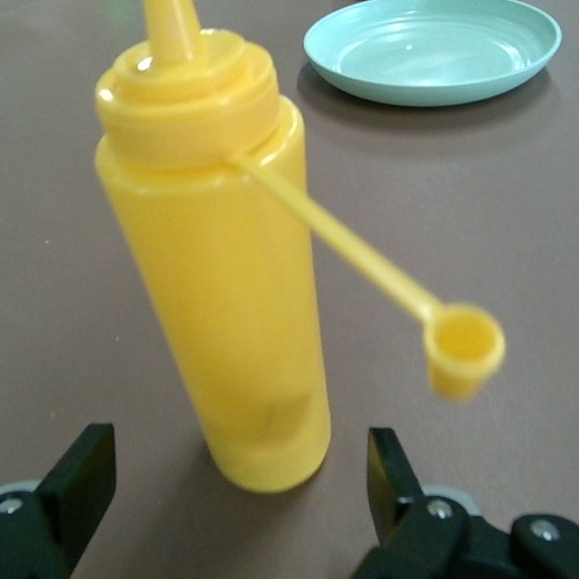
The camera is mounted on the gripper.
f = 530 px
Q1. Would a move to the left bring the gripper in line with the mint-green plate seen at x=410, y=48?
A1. no

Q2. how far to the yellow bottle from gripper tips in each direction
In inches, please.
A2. left: 0.2; up: 3.7; back: 2.2

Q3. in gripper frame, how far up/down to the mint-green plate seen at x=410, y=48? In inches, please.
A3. up: 8.0

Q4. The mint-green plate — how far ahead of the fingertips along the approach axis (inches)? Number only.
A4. 12.3

